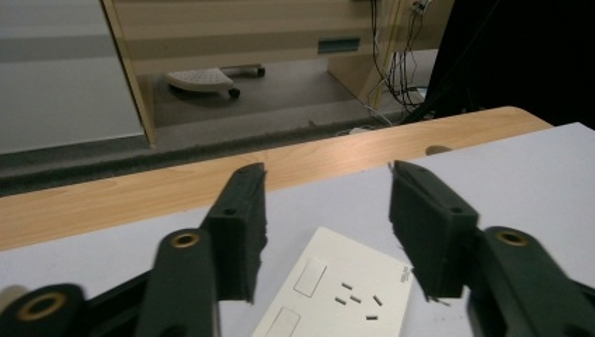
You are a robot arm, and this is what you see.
Question: Estimate the camera's range to point x=268, y=141.
A: 301.5 cm
B: 149.8 cm
Answer: B

Question: Work out whether point x=343, y=27 or point x=139, y=214 is the more distant one.
A: point x=343, y=27
B: point x=139, y=214
Answer: A

Question: delta depth point x=389, y=44 vs point x=465, y=167?
A: 113.6 cm
B: 14.3 cm
C: 56.9 cm
D: 28.5 cm
Answer: A

Question: the camera and point x=274, y=193 less than 19 cm apart?
A: Yes
B: No
Answer: B

